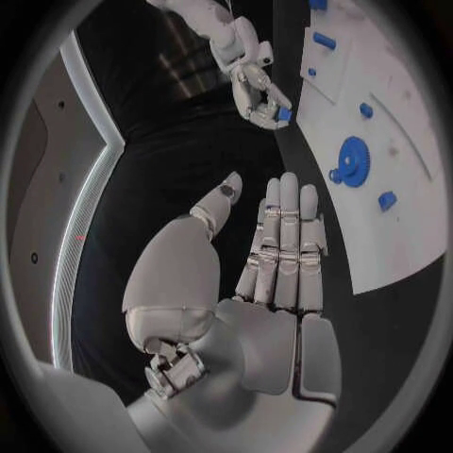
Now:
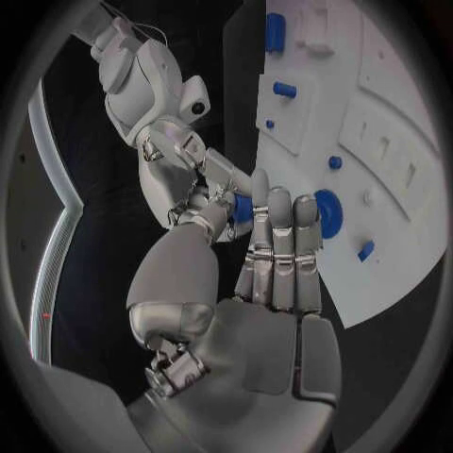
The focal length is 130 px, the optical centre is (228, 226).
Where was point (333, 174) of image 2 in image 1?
[364, 122]
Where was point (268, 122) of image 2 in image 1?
[311, 70]
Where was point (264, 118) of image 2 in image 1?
[308, 66]
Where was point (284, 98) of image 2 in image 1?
[325, 49]
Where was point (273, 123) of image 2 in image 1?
[315, 71]
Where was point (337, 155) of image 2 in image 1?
[368, 104]
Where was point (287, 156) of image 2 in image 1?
[326, 104]
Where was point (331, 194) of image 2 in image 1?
[361, 142]
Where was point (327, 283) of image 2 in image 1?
[347, 236]
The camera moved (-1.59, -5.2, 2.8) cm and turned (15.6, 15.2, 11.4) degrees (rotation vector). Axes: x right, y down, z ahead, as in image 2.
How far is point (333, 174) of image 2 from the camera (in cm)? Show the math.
Same point in image 1: (364, 122)
Lens distortion: too large to triangulate
Depth by eye ~ 13.8 cm
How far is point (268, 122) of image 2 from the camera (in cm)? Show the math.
Same point in image 1: (311, 70)
Lens distortion: too large to triangulate
Depth by eye ~ 21.4 cm
